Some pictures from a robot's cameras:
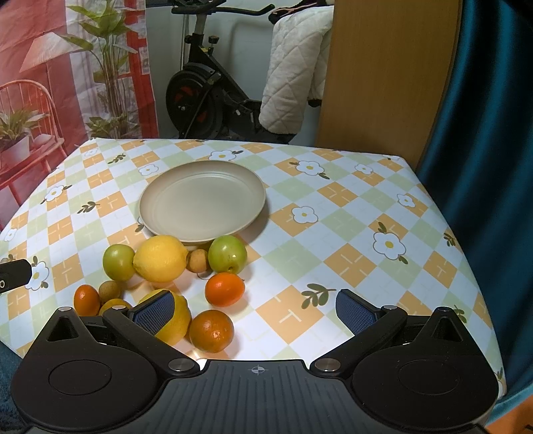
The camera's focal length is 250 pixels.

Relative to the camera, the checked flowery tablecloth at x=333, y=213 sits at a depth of 39 centimeters.
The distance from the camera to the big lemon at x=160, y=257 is 26 centimeters.
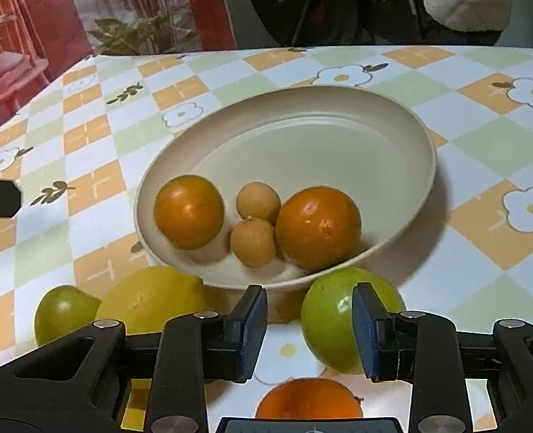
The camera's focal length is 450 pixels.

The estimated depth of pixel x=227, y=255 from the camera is 28 centimeters.
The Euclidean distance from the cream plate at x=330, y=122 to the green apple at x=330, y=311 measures 19 centimeters.
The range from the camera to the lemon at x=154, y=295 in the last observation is 20 centimeters.
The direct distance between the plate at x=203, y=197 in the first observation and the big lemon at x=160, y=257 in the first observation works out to 16 centimeters.
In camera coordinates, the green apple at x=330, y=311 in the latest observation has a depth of 19 centimeters.
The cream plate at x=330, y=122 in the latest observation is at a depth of 34 centimeters.
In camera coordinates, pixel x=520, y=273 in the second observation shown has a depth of 21 centimeters.
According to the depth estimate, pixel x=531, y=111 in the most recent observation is 31 centimeters from the camera.
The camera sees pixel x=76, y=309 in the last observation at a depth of 22 centimeters.
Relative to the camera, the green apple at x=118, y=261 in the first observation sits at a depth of 27 centimeters.
